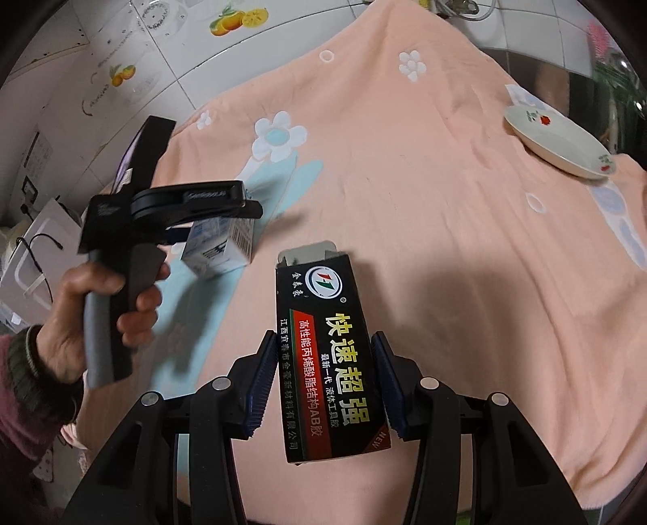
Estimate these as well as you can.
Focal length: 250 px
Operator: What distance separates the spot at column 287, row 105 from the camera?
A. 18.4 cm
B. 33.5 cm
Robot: B.
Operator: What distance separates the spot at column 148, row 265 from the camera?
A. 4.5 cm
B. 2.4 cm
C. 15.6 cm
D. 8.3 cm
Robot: C.
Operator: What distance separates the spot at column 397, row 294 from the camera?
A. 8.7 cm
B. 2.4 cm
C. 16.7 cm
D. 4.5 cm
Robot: C.
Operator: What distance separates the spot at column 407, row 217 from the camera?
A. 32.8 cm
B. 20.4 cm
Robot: B.
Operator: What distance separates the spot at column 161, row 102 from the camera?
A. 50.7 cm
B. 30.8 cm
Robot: B.
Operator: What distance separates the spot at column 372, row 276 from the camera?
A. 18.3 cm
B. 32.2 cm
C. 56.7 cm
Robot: A.
